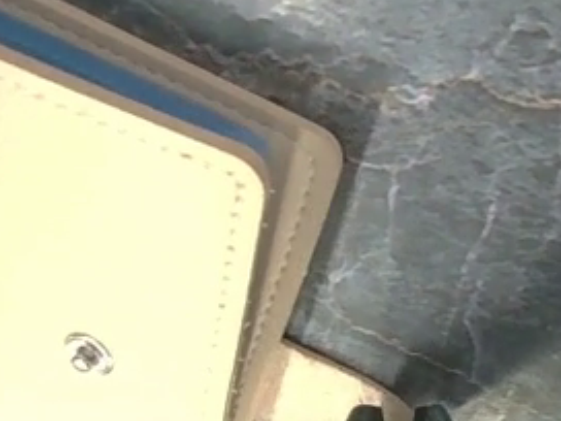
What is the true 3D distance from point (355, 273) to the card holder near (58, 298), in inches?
1.9
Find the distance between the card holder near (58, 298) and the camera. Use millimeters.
150
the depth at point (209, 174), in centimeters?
12.2
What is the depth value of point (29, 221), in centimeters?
14.4
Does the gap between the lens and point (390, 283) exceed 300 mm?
No.
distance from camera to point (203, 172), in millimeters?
123
